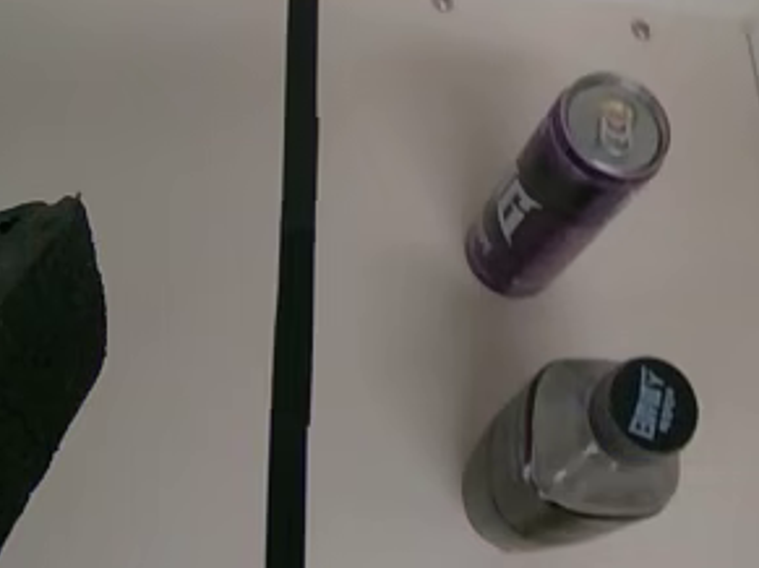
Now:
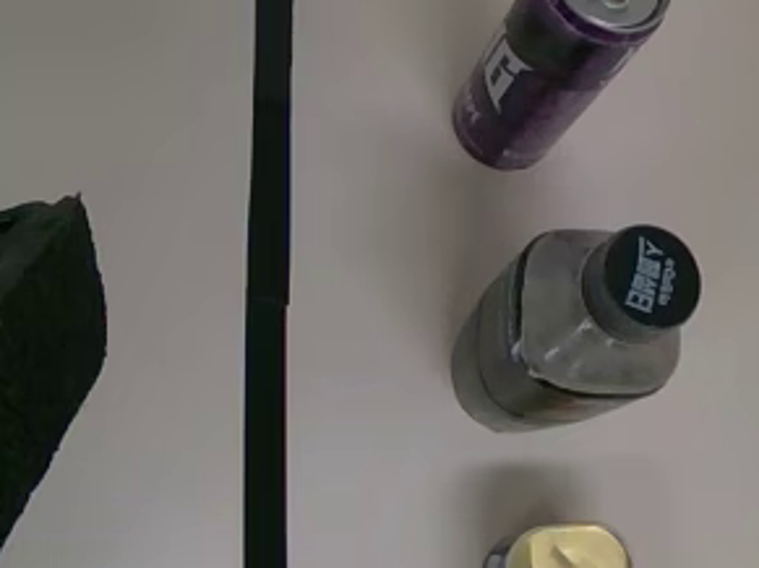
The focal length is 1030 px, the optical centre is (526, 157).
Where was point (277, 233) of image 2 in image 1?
[300, 356]
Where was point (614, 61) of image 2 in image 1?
[617, 201]
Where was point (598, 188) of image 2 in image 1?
[604, 320]
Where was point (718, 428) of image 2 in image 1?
[717, 549]
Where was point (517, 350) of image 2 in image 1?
[528, 472]
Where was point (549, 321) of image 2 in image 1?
[557, 445]
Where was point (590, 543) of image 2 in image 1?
out of view
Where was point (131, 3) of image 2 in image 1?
[170, 139]
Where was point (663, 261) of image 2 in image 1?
[664, 391]
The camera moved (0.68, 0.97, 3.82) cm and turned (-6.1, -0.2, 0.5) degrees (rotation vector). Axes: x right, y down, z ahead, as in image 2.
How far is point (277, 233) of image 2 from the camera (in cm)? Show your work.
Match in image 1: (300, 356)
Lens distortion: small
Corrected for the turn = (300, 356) rotated by (6.1, 0.2, -0.5) degrees = (308, 246)
Shift in x = 308 - 277 = 31 px
Pixels from centre = 308 - 526 = -218 px
Depth = (focal length · move right - pixels from centre · move ahead) / shift = (1030 · 0.68 - (-218) · 3.82) / 31 = (700.4 - (-832.76)) / 31 = 1533.16 / 31 = 49.5 cm
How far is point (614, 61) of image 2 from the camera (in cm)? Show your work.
Match in image 1: (617, 201)
Lens distortion: small
Corrected for the turn = (617, 201) rotated by (6.1, 0.2, -0.5) degrees = (621, 90)
Shift in y = 90 - 61 = 29 px
Pixels from centre = 90 - 157 = -67 px
Depth = (focal length · move down - pixels from centre · move ahead) / shift = (1030 · 0.97 - (-67) · 3.82) / 29 = (999.1 - (-255.94)) / 29 = 1255.04 / 29 = 43.3 cm
